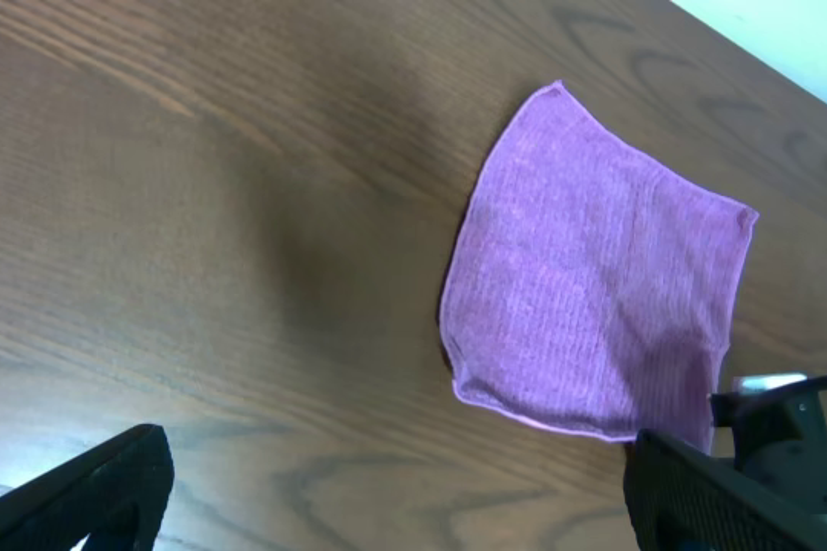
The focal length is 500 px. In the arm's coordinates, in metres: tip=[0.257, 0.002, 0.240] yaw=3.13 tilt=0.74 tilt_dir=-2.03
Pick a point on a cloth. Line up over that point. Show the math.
Cloth: at (602, 247)
Going straight down, the gripper lands at: (248, 397)
Offset right in the picture ~ 0.299 m
Offset up in the picture ~ 0.131 m
Picture right, in the arm's axes = (cos(yaw), sin(yaw)) = (cos(3.13), sin(3.13)) = (-1.000, 0.012)
Picture up, in the arm's axes = (-sin(yaw), cos(yaw)) = (-0.012, -1.000)
Move = offset right * picture right + offset up * picture up = 0.299 * (-1.000, 0.012) + 0.131 * (-0.012, -1.000) = (-0.301, -0.127) m
Goal = tip + move = (0.257, 0.002) + (-0.301, -0.127) = (-0.044, -0.125) m
Distance to move = sqrt((-0.301)**2 + (-0.127)**2) = 0.327 m
Already lined up (within 0.02 m)? 0.327 >= 0.02, so no
